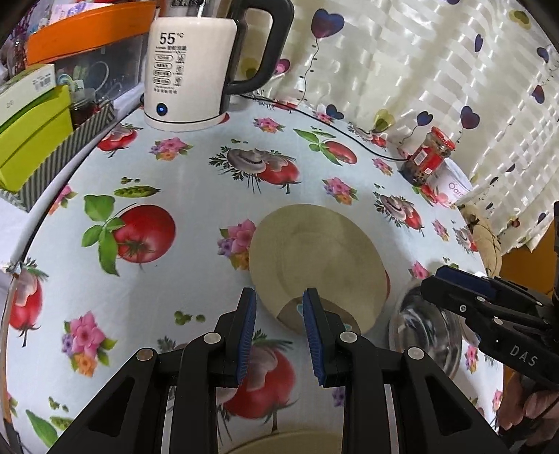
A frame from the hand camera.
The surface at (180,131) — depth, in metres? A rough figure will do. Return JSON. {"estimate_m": 0.29}
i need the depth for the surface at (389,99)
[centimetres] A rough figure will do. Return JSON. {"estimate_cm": 42}
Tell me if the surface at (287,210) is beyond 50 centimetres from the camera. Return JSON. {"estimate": false}
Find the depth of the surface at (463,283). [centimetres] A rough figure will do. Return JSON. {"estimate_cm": 13}
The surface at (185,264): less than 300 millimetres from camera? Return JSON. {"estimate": true}
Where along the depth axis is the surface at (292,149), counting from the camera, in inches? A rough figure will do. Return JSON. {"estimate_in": 14}
